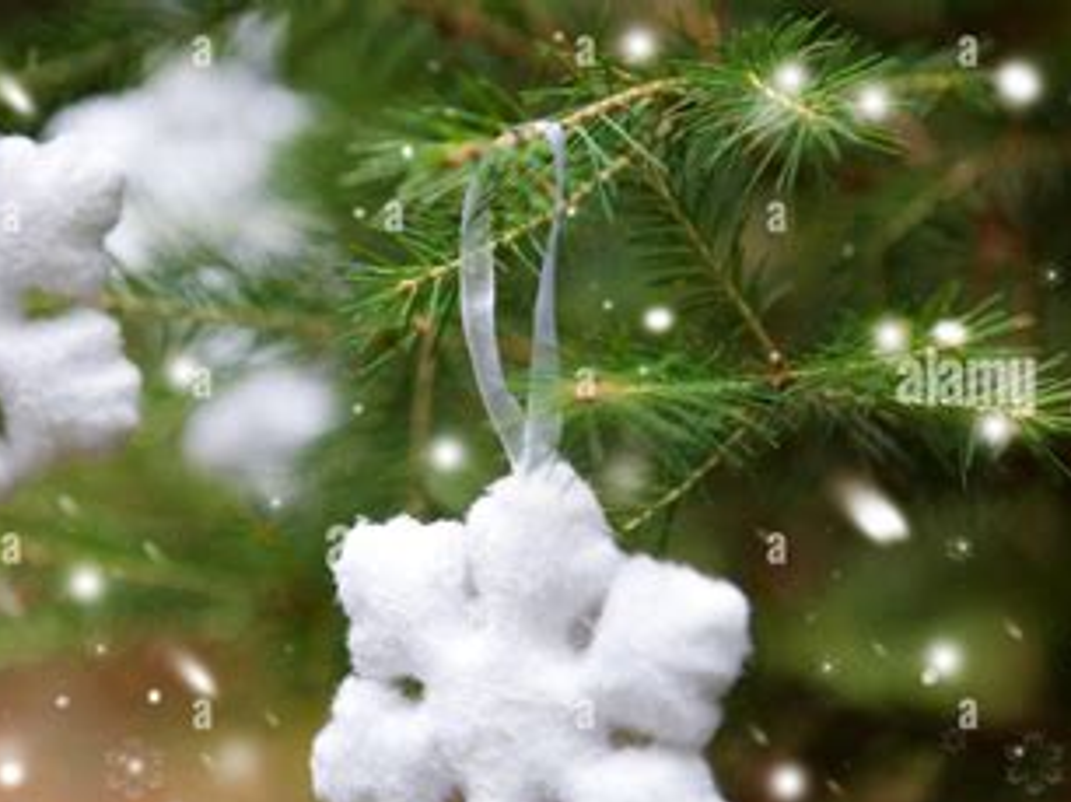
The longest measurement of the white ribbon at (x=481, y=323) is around 6.3 cm.
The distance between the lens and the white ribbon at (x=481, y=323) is 57.8 cm.
